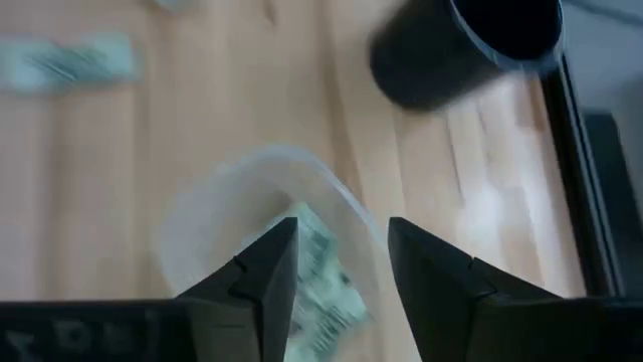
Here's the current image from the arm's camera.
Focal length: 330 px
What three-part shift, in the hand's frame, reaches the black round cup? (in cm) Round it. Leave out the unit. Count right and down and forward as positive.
(+6, -6, +11)

